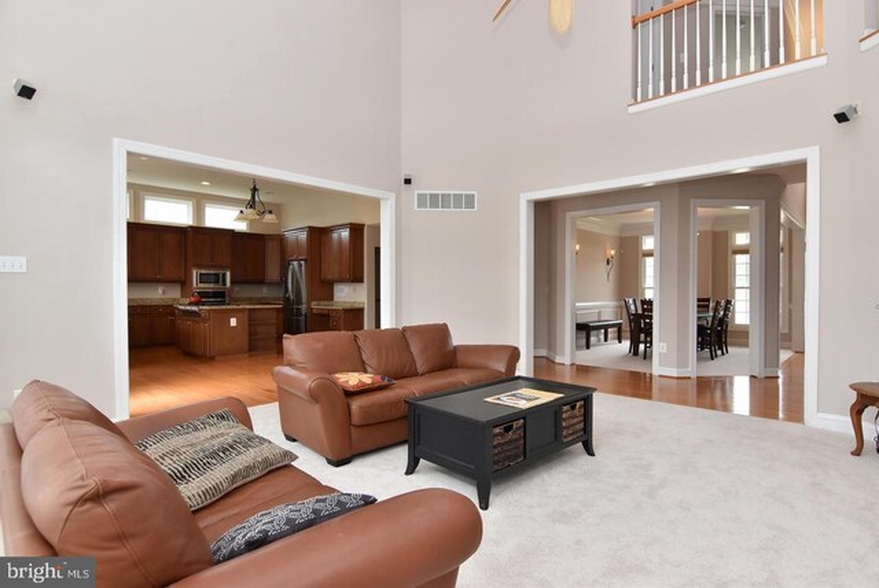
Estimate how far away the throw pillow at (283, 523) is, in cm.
111.4
